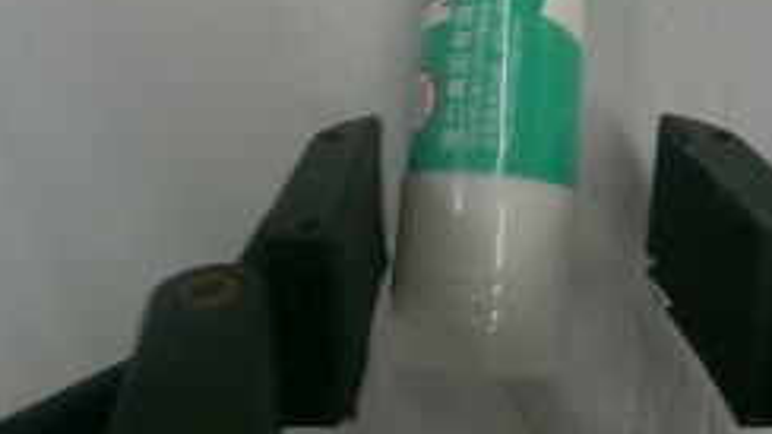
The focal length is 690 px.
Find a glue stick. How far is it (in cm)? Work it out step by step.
Position in the image: (498, 52)
Opposite edges: (422, 53), (583, 67)
Apparent size = √((583 − 422)² + (67 − 53)²) = 162 px
True size ≈ 2.4 cm
Distance = focal length × true size / apparent size = 690 × 2.4 / 162 = 10.2 cm
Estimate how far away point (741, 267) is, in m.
0.071
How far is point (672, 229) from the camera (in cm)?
8.7
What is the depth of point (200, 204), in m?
0.119
